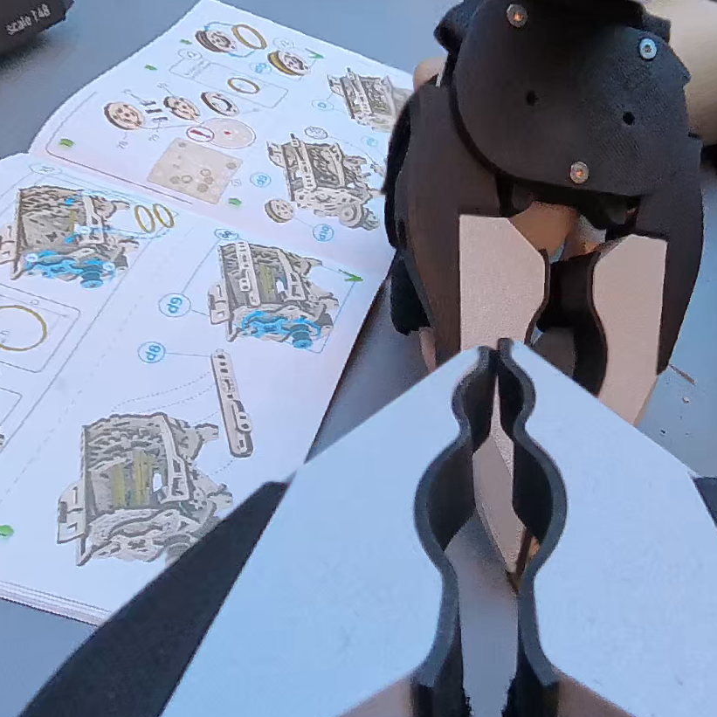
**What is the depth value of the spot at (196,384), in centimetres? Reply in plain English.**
The spot at (196,384) is at a depth of 24 cm.

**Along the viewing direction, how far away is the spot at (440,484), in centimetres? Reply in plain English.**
From the viewpoint of this photo, the spot at (440,484) is 10 cm away.

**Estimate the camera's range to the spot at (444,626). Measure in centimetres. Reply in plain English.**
The range from the camera to the spot at (444,626) is 7 cm.

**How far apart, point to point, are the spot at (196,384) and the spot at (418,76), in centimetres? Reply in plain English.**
The actual distance between the spot at (196,384) and the spot at (418,76) is close to 13 cm.

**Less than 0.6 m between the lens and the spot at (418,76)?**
Yep.

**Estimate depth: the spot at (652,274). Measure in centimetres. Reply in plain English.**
The spot at (652,274) appears at a camera distance of 20 cm.

